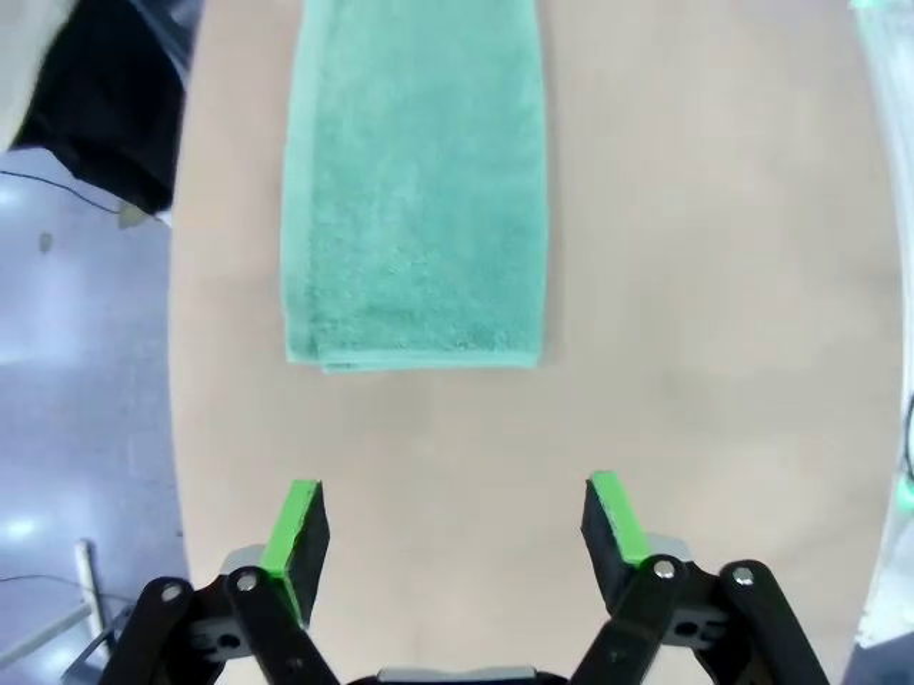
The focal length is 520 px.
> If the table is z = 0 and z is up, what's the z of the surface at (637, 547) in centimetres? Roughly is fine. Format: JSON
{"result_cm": 24}
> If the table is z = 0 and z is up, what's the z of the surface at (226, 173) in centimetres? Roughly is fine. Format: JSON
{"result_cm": 0}
